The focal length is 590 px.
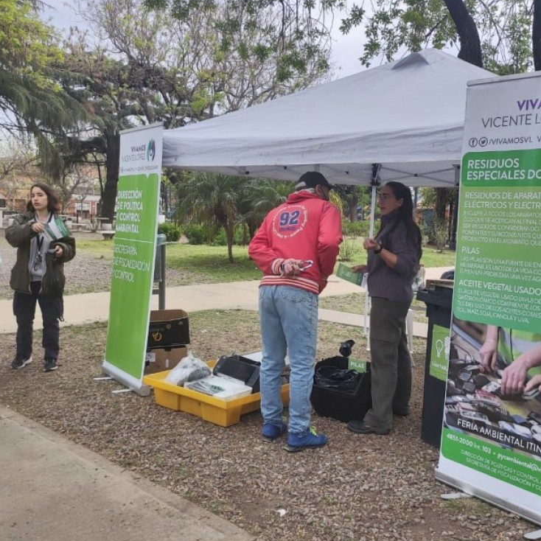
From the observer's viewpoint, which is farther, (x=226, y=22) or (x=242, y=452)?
(x=226, y=22)

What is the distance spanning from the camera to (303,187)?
13.3 ft

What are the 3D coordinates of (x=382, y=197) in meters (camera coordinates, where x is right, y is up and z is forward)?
(0.83, 0.55, 4.38)

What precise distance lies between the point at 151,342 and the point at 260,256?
1.93 metres

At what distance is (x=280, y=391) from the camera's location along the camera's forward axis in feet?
13.7

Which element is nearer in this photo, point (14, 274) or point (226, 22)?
point (14, 274)

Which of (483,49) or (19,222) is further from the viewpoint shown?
(483,49)

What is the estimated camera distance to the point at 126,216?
18.0 feet

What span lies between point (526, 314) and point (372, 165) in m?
3.89

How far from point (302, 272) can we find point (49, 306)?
295 centimetres

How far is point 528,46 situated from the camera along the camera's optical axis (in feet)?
31.4

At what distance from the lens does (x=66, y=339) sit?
7285 millimetres

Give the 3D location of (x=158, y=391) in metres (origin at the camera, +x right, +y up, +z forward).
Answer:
(-0.94, -1.01, 4.90)

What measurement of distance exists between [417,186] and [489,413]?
494 cm

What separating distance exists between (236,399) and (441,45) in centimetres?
779

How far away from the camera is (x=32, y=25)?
10602 millimetres

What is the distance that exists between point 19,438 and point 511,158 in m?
3.74

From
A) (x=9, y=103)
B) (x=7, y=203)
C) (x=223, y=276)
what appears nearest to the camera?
(x=223, y=276)

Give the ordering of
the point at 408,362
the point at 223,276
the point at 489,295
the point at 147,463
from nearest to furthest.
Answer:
the point at 489,295 < the point at 147,463 < the point at 408,362 < the point at 223,276

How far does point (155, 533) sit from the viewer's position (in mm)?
3013

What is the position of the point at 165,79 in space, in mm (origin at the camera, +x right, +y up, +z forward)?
(-4727, 8606, 26395)

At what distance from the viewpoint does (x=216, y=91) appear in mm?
25569

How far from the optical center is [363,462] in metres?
3.89
